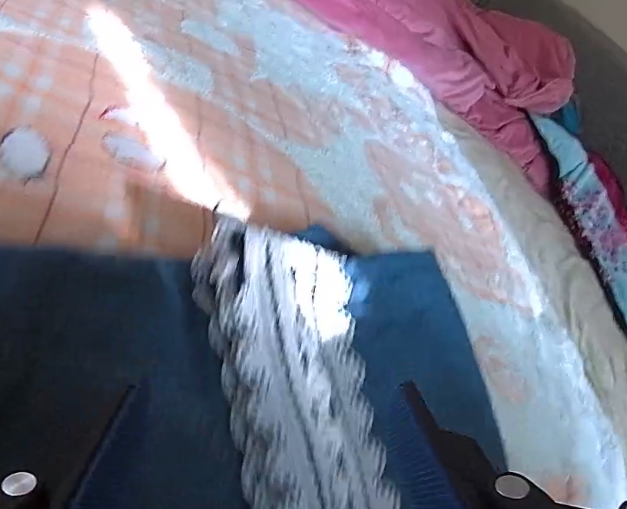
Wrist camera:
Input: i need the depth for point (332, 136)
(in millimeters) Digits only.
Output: 408
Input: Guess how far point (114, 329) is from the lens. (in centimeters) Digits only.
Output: 14.2
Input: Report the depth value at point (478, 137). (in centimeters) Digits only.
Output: 96.1
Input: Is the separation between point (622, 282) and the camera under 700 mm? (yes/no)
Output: No.
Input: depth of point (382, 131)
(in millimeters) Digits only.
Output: 512
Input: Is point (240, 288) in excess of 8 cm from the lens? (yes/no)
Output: Yes.
